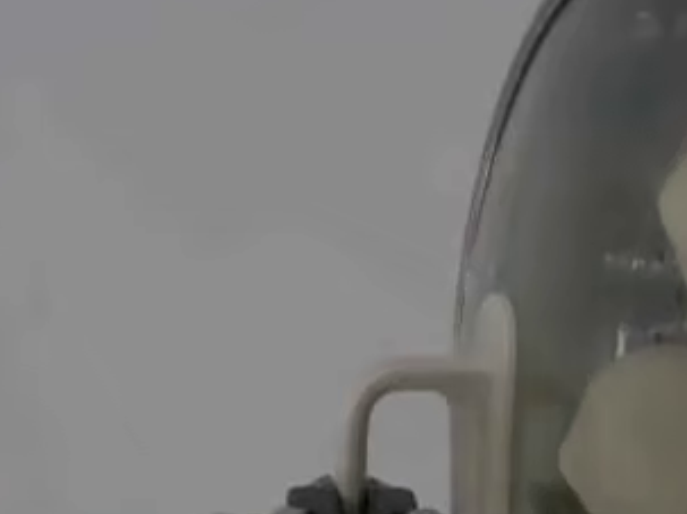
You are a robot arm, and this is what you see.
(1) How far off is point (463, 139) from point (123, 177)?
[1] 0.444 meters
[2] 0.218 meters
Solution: 2
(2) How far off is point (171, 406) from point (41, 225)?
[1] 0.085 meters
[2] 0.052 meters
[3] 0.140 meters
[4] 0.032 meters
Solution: 3
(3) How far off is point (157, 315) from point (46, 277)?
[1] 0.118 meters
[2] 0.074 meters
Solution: 2
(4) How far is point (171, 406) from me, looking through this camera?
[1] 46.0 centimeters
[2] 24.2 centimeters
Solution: 1
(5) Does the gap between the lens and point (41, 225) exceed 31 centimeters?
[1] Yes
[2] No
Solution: 1
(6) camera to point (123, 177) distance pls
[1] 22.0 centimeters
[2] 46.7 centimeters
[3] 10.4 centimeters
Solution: 2
